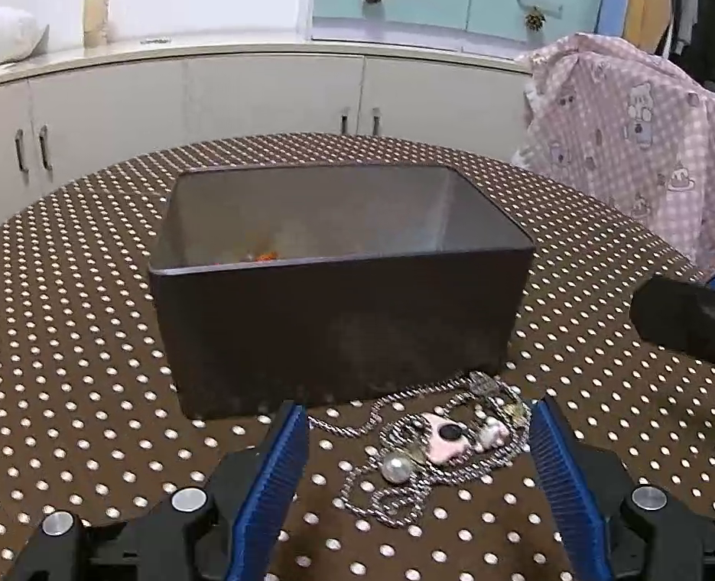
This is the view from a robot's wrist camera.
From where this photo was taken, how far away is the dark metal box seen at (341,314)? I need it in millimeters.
Roughly 163 mm.
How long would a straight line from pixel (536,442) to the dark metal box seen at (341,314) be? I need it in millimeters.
Roughly 81 mm.
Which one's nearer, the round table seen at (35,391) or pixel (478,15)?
The round table seen at (35,391).
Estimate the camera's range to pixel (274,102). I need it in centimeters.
Roughly 92.4 cm.
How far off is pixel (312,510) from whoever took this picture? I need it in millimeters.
Roughly 146 mm.
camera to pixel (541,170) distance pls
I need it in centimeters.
Roughly 106.3 cm.
